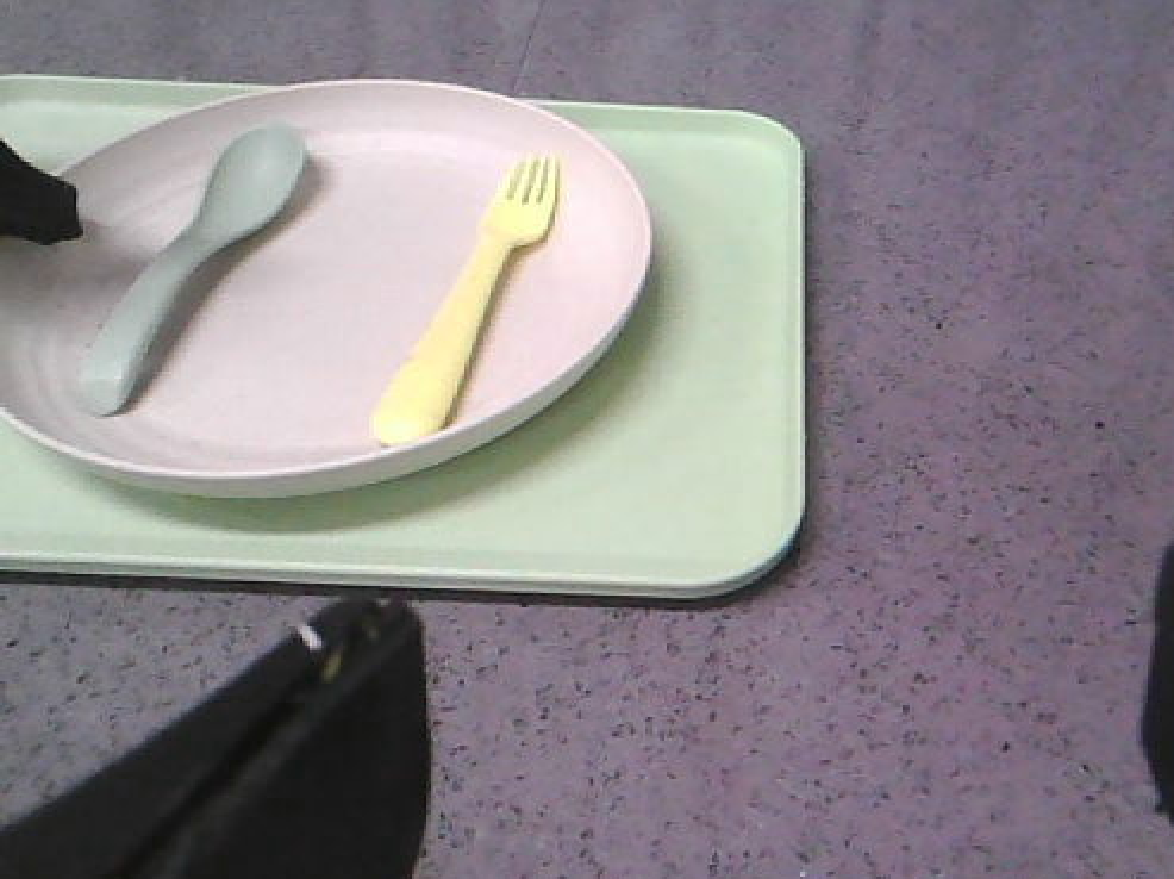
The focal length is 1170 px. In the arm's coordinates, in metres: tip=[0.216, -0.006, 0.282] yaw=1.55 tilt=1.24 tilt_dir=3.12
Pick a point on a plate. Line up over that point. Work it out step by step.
Plate: pixel (298, 325)
Spot straight below the gripper: below the image
Gap right in the image: about -0.164 m
Gap up in the image: about 0.254 m
Image right, in the arm's axes = (cos(yaw), sin(yaw)) = (cos(1.55), sin(1.55)) = (0.021, 1.000)
Image up, in the arm's axes = (-sin(yaw), cos(yaw)) = (-1.000, 0.021)
Move = gap right * image right + gap up * image up = -0.164 * (0.021, 1.000) + 0.254 * (-1.000, 0.021) = (-0.257, -0.159) m
New position = tip + move = (0.216, -0.006) + (-0.257, -0.159) = (-0.041, -0.165) m
Distance to move = sqrt((-0.257)^2 + (-0.159)^2) = 0.302 m
Lined up to begin with (within 0.02 m)? 0.302 >= 0.02, so no
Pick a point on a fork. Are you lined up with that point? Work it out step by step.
Fork: pixel (420, 396)
Spot straight below the gripper: below the image
Gap right in the image: about -0.112 m
Gap up in the image: about 0.214 m
Image right, in the arm's axes = (cos(yaw), sin(yaw)) = (cos(1.55), sin(1.55)) = (0.021, 1.000)
Image up, in the arm's axes = (-sin(yaw), cos(yaw)) = (-1.000, 0.021)
Move = gap right * image right + gap up * image up = -0.112 * (0.021, 1.000) + 0.214 * (-1.000, 0.021) = (-0.216, -0.108) m
New position = tip + move = (0.216, -0.006) + (-0.216, -0.108) = (0.000, -0.114) m
Distance to move = sqrt((-0.216)^2 + (-0.108)^2) = 0.241 m
Lined up (within 0.02 m)? 0.241 >= 0.02, so no
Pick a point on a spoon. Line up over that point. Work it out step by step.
Spoon: pixel (251, 182)
Spot straight below the gripper: below the image
Gap right in the image: about -0.202 m
Gap up in the image: about 0.329 m
Image right, in the arm's axes = (cos(yaw), sin(yaw)) = (cos(1.55), sin(1.55)) = (0.021, 1.000)
Image up, in the arm's axes = (-sin(yaw), cos(yaw)) = (-1.000, 0.021)
Move = gap right * image right + gap up * image up = -0.202 * (0.021, 1.000) + 0.329 * (-1.000, 0.021) = (-0.333, -0.195) m
New position = tip + move = (0.216, -0.006) + (-0.333, -0.195) = (-0.117, -0.201) m
Distance to move = sqrt((-0.333)^2 + (-0.195)^2) = 0.386 m
Lined up to begin with (within 0.02 m)? 0.386 >= 0.02, so no
